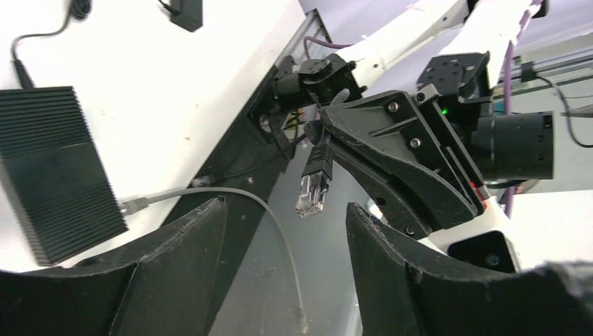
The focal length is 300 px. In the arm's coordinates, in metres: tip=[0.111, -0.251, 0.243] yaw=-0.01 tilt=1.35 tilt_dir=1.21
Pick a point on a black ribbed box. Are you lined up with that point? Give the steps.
Black ribbed box: at (54, 181)
Spot straight below the gripper: (284, 206)
Offset right in the picture ~ -0.034 m
Offset up in the picture ~ 0.033 m
Picture right, in the arm's axes = (cos(yaw), sin(yaw)) = (cos(-0.01), sin(-0.01)) = (1.000, -0.010)
Picture up, in the arm's axes = (-sin(yaw), cos(yaw)) = (0.010, 1.000)
Move = offset right * picture right + offset up * picture up = -0.034 * (1.000, -0.010) + 0.033 * (0.010, 1.000) = (-0.034, 0.033) m
Goal = tip + move = (0.111, -0.251) + (-0.034, 0.033) = (0.077, -0.218) m
Length of the move = sqrt((-0.034)**2 + 0.033**2) = 0.047 m
Lined up (within 0.02 m)? 0.047 >= 0.02, so no
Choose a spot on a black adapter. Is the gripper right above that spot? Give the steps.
Black adapter: at (182, 17)
Spot straight below the gripper: (284, 206)
Offset right in the picture ~ 0.058 m (measured parallel to the ground, though from here the point appears left of the landing spot)
Offset up in the picture ~ 0.266 m
Picture right, in the arm's axes = (cos(yaw), sin(yaw)) = (cos(-0.01), sin(-0.01)) = (1.000, -0.010)
Picture up, in the arm's axes = (-sin(yaw), cos(yaw)) = (0.010, 1.000)
Move = offset right * picture right + offset up * picture up = 0.058 * (1.000, -0.010) + 0.266 * (0.010, 1.000) = (0.061, 0.265) m
Goal = tip + move = (0.111, -0.251) + (0.061, 0.265) = (0.172, 0.014) m
Length of the move = sqrt(0.061**2 + 0.265**2) = 0.272 m
Lined up (within 0.02 m)? 0.272 >= 0.02, so no
